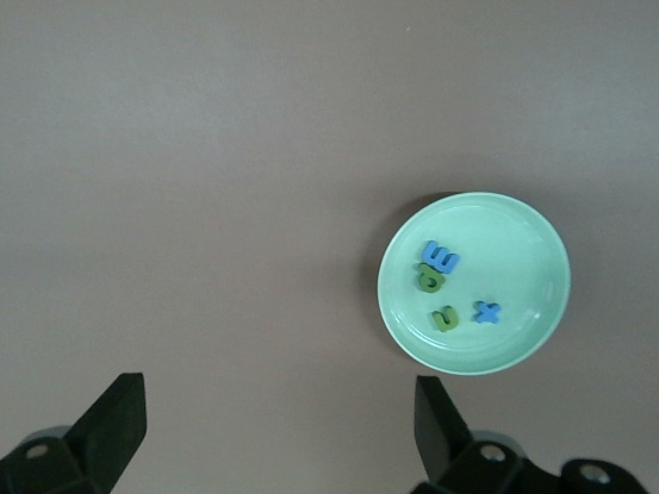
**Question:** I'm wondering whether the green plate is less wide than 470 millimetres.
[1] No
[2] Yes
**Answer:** 2

